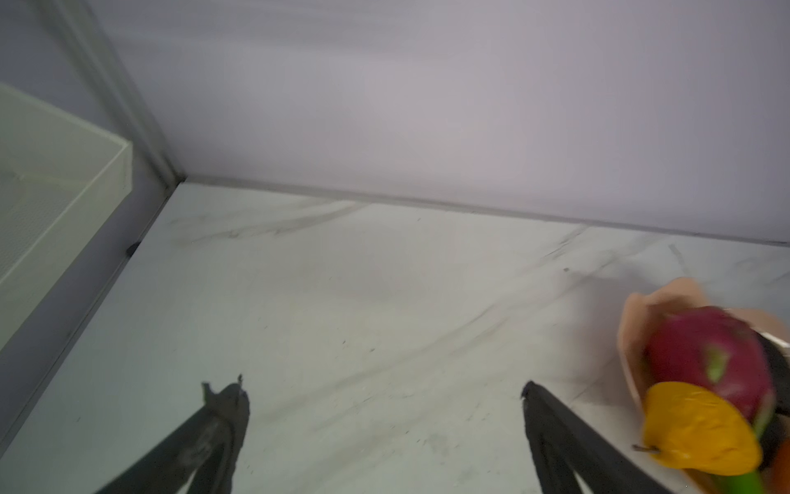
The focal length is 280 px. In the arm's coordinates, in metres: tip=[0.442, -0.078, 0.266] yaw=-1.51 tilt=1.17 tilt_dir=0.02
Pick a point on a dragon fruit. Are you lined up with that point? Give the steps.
Dragon fruit: pixel (703, 347)
Where the gripper would land if lowered straight down: (366, 461)
Gap right in the image ≈ 0.344 m
Gap up in the image ≈ 0.085 m
Image right, in the arm's axes = (cos(yaw), sin(yaw)) = (cos(-1.51), sin(-1.51)) = (0.061, -0.998)
Image up, in the arm's axes = (-sin(yaw), cos(yaw)) = (0.998, 0.061)
Move = gap right × image right + gap up × image up = 0.344 × (0.061, -0.998) + 0.085 × (0.998, 0.061) = (0.106, -0.338) m
Target = tip + move = (0.442, -0.078) + (0.106, -0.338) = (0.548, -0.416) m
Distance to move = √(0.106² + (-0.338)²) = 0.354 m
Lined up (within 0.02 m)? 0.354 ≥ 0.02, so no
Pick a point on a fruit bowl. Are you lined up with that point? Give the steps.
Fruit bowl: pixel (646, 309)
Where the gripper would land if lowered straight down: (366, 461)
Gap right in the image ≈ 0.339 m
Gap up in the image ≈ 0.140 m
Image right, in the arm's axes = (cos(yaw), sin(yaw)) = (cos(-1.51), sin(-1.51)) = (0.061, -0.998)
Image up, in the arm's axes = (-sin(yaw), cos(yaw)) = (0.998, 0.061)
Move = gap right × image right + gap up × image up = 0.339 × (0.061, -0.998) + 0.140 × (0.998, 0.061) = (0.160, -0.330) m
Target = tip + move = (0.442, -0.078) + (0.160, -0.330) = (0.602, -0.408) m
Distance to move = √(0.160² + (-0.330)²) = 0.367 m
Lined up (within 0.02 m)? 0.367 ≥ 0.02, so no
